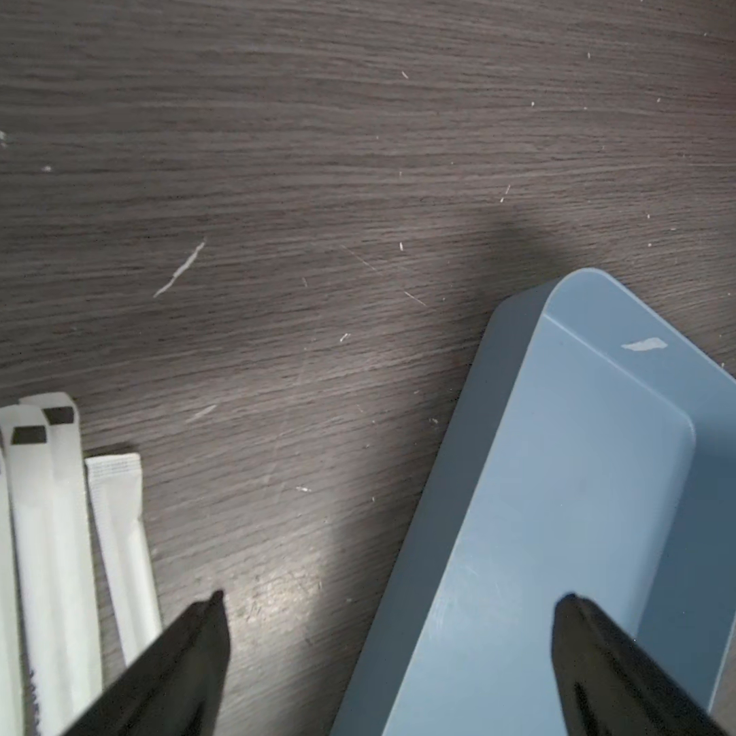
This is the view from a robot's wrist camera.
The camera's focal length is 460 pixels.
<question>Left or right of the gripper: the blue-grey storage box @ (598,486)? Answer in JSON.</question>
<answer>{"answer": "right"}</answer>
<question>Would a 10 in advance of the TCP along its approach vector fall short of the blue-grey storage box? Answer in JSON.</question>
<answer>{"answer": false}</answer>
